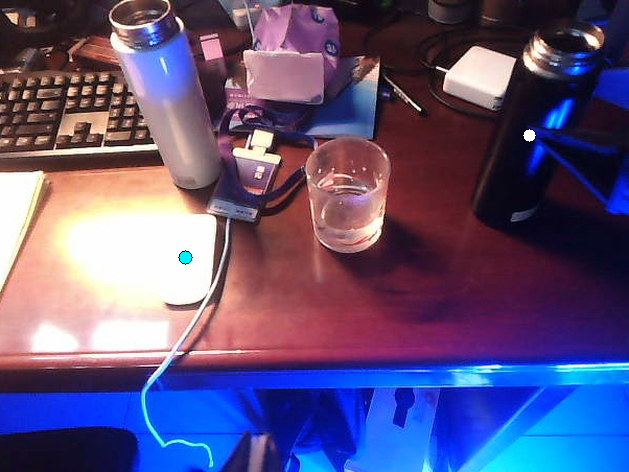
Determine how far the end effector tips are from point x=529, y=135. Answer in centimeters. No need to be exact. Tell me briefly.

Measured at the fingertips, my distance to point x=529, y=135 is 39 centimetres.

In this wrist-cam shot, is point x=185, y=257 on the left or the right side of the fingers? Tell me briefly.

For alignment with point x=185, y=257, the direction of travel is left.

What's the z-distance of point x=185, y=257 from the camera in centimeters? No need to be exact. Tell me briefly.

Along the camera's viewing axis, point x=185, y=257 is 50 centimetres out.

